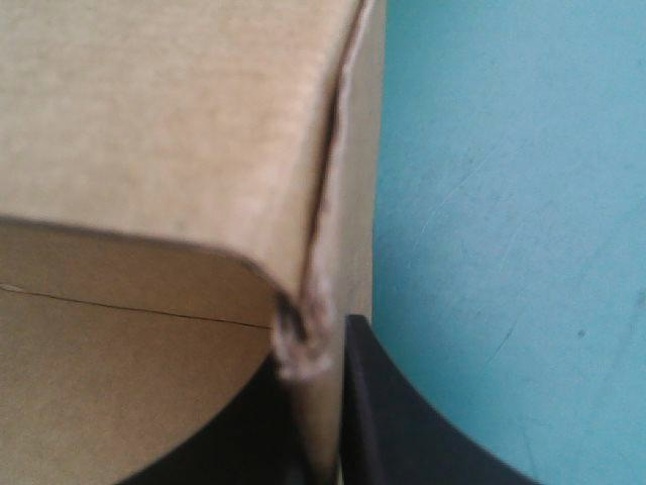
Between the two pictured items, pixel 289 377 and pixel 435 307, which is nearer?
pixel 289 377

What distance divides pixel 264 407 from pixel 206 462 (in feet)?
0.054

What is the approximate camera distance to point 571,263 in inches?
11.18

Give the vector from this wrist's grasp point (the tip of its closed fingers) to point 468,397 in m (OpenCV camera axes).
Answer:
(0.080, 0.067, 0.158)

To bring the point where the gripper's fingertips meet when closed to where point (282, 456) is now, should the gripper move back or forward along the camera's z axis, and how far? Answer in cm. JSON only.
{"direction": "back", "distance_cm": 5.7}

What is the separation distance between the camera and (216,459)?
0.208 ft

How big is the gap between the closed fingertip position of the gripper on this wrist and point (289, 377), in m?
0.035

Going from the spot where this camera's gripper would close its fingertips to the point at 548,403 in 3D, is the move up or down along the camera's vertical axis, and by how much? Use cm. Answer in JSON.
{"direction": "down", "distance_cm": 6.7}

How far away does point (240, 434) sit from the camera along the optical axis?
2.77 inches

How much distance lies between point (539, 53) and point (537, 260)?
134 millimetres

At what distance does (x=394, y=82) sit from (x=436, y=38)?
4.1 centimetres

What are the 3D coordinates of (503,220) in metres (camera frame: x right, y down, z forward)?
(0.108, 0.001, 0.298)

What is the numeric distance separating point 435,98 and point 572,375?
0.601ft

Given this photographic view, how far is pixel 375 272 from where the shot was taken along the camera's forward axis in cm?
30.7

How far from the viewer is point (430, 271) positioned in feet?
0.985

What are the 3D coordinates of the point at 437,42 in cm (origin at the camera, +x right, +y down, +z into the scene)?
(7.8, -11.9, 33.8)

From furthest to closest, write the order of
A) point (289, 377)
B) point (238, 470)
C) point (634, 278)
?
point (634, 278)
point (289, 377)
point (238, 470)

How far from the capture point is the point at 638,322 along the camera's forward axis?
26.9 cm

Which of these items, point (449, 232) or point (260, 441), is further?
point (449, 232)

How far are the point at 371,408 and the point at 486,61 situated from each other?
11.76 inches

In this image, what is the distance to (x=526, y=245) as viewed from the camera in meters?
0.292

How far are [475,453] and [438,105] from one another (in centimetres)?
28.5

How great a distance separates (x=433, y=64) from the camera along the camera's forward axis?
33.5 cm

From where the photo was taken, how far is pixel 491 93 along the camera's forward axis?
321 mm

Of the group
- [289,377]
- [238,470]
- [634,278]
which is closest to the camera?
[238,470]

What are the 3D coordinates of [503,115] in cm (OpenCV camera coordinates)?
(11.4, -6.5, 31.5)
